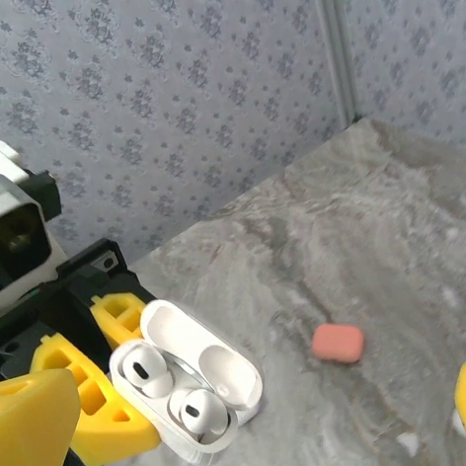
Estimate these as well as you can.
what's the side-to-side gap from the fingers to the earbud at (x=144, y=367)
Use centimeters. Round it. -> left 5
How far ahead, along the approach direction, is the earbud at (x=144, y=367) from the gripper fingers (centimeters)? Round it. Number only. -> 4
